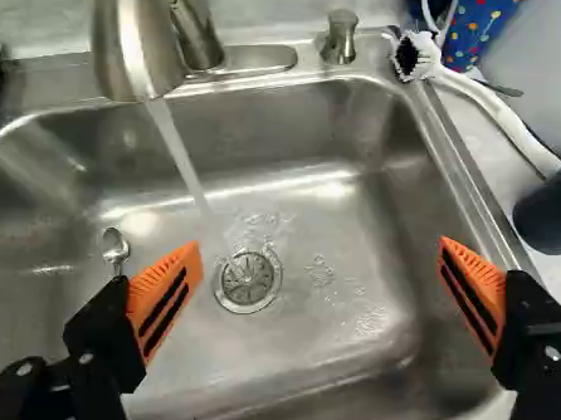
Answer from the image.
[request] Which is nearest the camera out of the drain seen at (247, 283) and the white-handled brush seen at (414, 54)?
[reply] The white-handled brush
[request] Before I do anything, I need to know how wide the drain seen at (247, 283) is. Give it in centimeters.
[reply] 10.7 cm
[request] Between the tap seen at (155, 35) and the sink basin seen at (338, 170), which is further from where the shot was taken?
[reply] The sink basin
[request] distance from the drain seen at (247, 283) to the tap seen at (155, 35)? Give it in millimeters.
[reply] 415 mm
